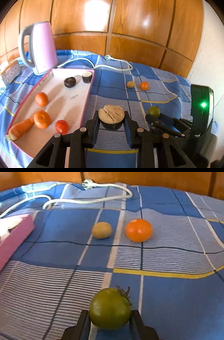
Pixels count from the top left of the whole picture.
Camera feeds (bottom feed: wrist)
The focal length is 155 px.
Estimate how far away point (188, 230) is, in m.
0.230
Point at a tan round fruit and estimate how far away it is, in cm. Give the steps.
Pixel: (102, 230)
Opposite edges: (91, 231), (112, 229)
Apparent size = √((112 - 91)² + (231 - 229)²) = 21 px
Real size ≈ 3.1 cm
Distance from the camera = focal length × real size / apparent size = 155 × 3.1 / 21 = 22.9 cm
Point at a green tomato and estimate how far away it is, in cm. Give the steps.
Pixel: (110, 308)
Opposite edges: (88, 311), (132, 306)
Apparent size = √((132 - 88)² + (311 - 306)²) = 44 px
Real size ≈ 3.2 cm
Distance from the camera = focal length × real size / apparent size = 155 × 3.2 / 44 = 11.3 cm
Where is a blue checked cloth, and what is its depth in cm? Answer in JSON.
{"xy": [188, 298], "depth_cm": 14.4}
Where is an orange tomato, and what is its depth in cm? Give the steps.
Pixel: (138, 230)
Opposite edges: (124, 230), (153, 230)
Apparent size = 153 - 124 = 29 px
Real size ≈ 4.0 cm
Distance from the camera = focal length × real size / apparent size = 155 × 4.0 / 29 = 21.4 cm
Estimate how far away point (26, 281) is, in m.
0.176
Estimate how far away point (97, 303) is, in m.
0.110
